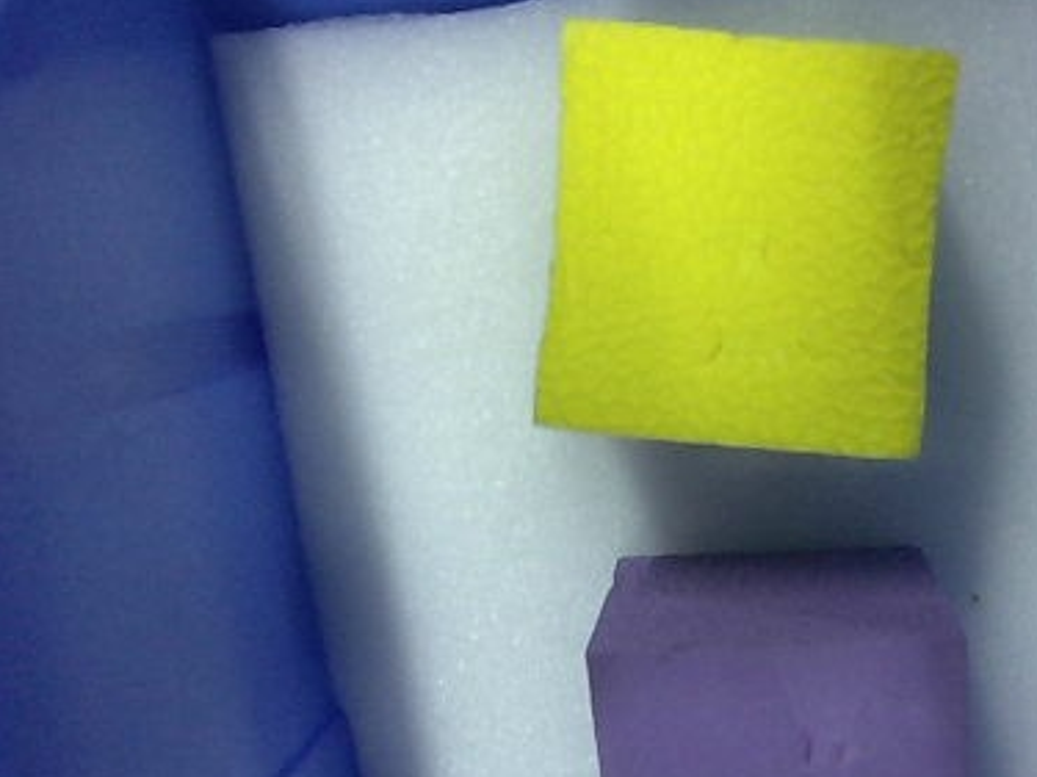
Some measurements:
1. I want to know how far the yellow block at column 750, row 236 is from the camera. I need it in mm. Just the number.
189
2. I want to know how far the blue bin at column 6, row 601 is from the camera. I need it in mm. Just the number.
164
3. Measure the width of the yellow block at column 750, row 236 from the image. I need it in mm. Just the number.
57
